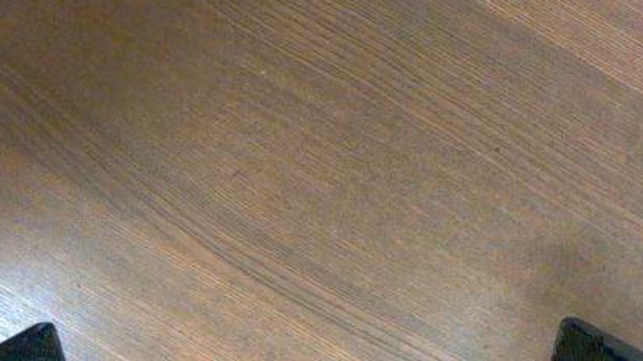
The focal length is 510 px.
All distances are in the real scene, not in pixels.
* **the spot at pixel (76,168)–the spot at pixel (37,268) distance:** 8.5 cm.
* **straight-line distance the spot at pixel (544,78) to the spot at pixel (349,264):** 20.5 cm.
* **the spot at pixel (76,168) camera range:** 38.9 cm.
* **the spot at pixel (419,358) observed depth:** 38.6 cm.
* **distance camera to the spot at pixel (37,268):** 39.1 cm.
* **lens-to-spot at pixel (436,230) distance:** 38.4 cm.
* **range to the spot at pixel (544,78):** 38.2 cm.
